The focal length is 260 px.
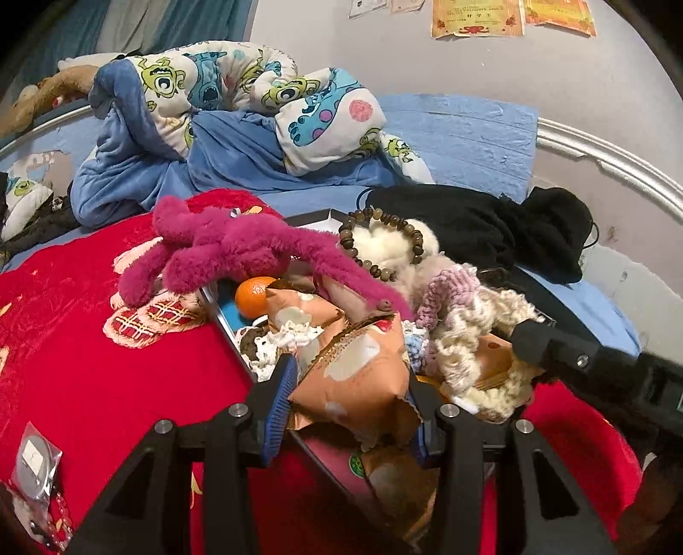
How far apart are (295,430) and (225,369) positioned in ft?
0.31

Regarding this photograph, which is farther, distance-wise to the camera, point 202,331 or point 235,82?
point 235,82

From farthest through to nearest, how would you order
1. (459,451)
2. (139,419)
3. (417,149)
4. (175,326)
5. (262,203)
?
(417,149), (262,203), (175,326), (139,419), (459,451)

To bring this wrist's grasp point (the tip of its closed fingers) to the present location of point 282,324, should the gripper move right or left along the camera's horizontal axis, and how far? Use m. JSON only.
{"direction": "left", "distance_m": 0.036}

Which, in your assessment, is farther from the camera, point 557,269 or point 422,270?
point 557,269

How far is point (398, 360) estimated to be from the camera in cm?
9.2

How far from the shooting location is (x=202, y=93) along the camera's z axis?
589 mm

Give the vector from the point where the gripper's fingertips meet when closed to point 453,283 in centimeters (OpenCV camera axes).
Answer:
(6.1, -3.9, 0.1)

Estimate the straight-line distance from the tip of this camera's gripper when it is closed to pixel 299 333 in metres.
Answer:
0.03

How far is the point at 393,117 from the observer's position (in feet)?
2.80

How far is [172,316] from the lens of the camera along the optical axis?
20.7cm

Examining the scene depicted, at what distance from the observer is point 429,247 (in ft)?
0.69

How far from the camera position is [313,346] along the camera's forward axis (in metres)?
0.12

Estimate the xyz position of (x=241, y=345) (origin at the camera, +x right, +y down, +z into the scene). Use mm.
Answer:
(-61, 33, 148)

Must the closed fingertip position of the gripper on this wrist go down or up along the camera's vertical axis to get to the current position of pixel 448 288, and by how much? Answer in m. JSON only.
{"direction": "up", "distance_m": 0.036}

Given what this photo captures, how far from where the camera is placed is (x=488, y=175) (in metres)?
0.65

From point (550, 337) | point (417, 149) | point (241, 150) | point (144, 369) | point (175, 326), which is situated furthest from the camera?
point (417, 149)

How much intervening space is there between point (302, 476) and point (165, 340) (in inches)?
6.16

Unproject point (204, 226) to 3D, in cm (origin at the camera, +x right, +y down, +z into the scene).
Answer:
(-11.5, -5.4, 19.1)

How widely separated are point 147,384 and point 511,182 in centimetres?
87.7

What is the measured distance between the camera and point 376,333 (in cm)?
9.4

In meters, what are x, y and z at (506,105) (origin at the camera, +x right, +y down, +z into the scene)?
(0.491, -0.558, 0.512)

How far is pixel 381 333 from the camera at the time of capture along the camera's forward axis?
0.09 meters

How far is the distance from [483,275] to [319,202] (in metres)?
0.49

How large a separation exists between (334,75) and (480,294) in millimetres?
928

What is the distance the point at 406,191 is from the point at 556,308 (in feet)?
1.05

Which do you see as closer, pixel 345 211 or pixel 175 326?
pixel 175 326
